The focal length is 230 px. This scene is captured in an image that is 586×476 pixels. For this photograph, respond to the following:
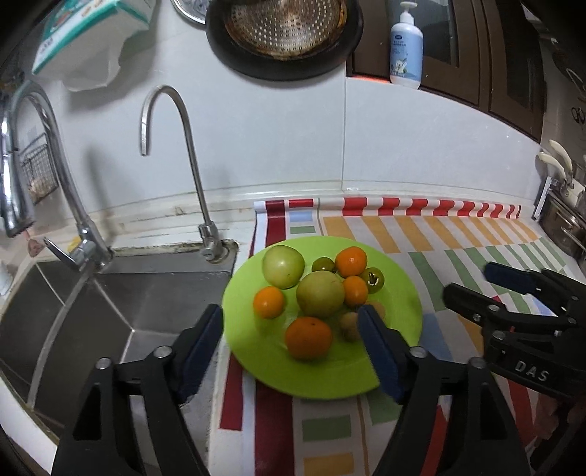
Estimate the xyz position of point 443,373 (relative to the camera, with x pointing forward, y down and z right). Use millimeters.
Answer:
(61, 47, 58)

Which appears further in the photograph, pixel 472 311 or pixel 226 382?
pixel 226 382

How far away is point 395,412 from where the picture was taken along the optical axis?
0.145 metres

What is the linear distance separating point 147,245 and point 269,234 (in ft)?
0.790

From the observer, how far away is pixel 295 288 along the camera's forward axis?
0.868 feet

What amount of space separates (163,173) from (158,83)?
170 mm

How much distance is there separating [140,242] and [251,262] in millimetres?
266

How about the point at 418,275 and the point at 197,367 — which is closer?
the point at 197,367

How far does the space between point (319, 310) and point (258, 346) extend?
0.069m

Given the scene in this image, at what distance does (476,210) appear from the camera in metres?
0.393

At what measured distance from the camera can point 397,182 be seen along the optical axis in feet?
1.265

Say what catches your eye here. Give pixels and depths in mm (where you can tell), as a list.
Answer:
- sink (122, 300): 371 mm
- tissue pack (92, 32)
- plate (330, 381): 167 mm
- perforated metal strainer (283, 26)
- pump bottle (406, 52)

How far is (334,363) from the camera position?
0.187m

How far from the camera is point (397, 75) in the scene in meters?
0.273

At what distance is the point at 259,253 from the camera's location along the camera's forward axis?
0.297m

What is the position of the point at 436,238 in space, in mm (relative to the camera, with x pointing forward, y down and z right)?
(344, -19, 264)

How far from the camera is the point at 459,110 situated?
279 millimetres
